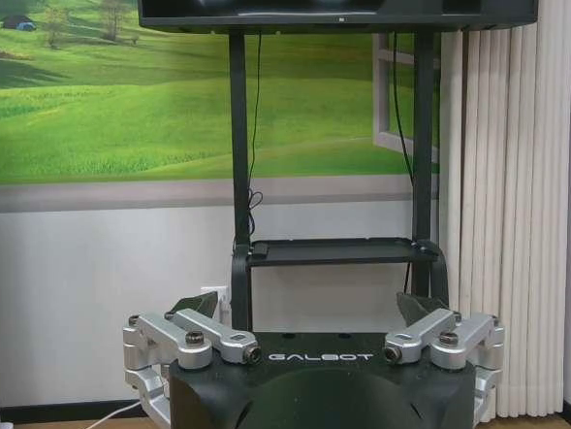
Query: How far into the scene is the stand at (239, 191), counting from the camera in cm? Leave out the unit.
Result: 105.4
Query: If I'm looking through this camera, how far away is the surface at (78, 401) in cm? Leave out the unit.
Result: 123.1
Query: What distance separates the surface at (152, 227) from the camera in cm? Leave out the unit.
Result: 117.8
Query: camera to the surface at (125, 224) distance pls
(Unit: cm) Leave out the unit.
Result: 117.1
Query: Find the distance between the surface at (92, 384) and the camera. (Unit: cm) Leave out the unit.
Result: 122.8
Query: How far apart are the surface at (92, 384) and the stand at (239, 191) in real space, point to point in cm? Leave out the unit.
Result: 81.1
